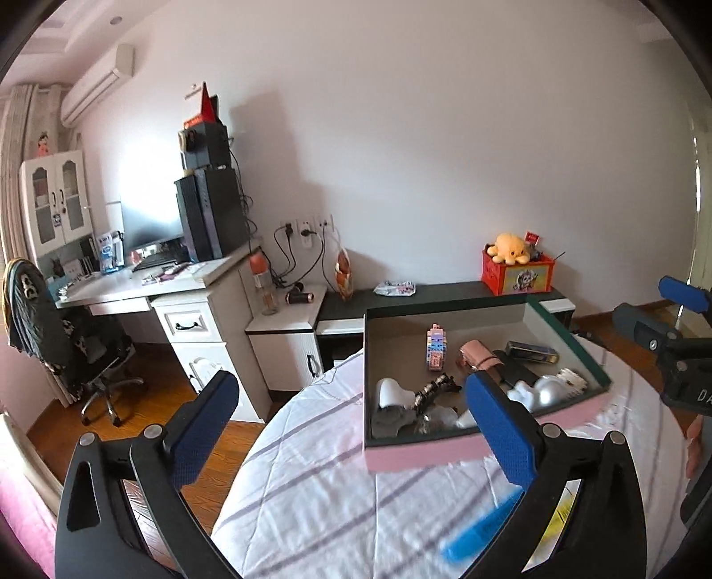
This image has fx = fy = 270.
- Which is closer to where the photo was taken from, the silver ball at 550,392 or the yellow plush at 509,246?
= silver ball
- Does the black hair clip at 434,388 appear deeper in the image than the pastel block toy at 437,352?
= no
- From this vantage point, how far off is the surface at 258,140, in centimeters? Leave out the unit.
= 109.9
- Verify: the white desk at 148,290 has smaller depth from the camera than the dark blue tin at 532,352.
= no
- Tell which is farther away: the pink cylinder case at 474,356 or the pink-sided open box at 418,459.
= pink cylinder case
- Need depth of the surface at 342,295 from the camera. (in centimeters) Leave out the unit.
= 127.7
